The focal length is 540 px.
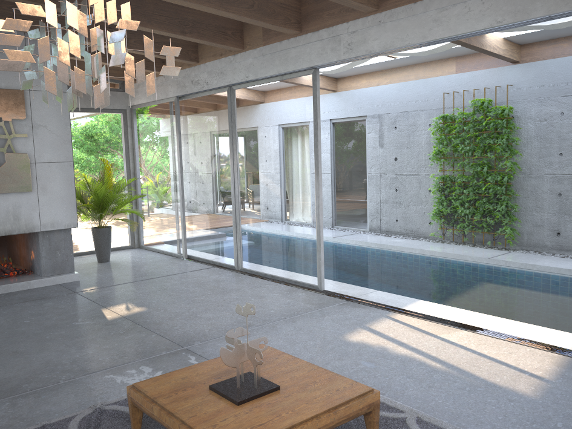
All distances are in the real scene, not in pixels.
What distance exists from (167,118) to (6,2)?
10.5 feet

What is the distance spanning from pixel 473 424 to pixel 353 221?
8720 mm

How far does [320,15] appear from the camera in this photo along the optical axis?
19.9 feet

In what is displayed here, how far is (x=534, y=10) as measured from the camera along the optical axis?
427 cm

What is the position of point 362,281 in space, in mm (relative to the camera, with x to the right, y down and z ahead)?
(1064, 930, 7418)

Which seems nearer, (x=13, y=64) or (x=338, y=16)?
(x=13, y=64)

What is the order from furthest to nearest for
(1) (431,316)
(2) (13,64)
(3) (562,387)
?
(1) (431,316) → (3) (562,387) → (2) (13,64)

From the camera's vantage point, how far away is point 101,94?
2311 millimetres

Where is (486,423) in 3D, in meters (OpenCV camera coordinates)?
(1.25, 1.30, 3.33)

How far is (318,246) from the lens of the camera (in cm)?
669

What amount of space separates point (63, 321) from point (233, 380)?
333 cm

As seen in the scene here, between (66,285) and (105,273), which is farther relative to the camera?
(105,273)

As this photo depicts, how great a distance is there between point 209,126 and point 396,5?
3.91m

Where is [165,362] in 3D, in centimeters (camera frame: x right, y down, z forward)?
(-102, 125, 454)

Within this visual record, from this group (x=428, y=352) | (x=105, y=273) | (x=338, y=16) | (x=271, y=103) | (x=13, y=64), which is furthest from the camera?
(x=105, y=273)

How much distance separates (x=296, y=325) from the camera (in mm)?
5408

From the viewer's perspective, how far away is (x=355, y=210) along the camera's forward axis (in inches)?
468

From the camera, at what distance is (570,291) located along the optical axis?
6567 millimetres

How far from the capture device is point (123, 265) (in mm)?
8833

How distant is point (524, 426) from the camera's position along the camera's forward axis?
3.28 meters

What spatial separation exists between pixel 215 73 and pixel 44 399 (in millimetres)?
5267

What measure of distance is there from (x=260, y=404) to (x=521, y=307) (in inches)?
162

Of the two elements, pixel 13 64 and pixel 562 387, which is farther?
pixel 562 387
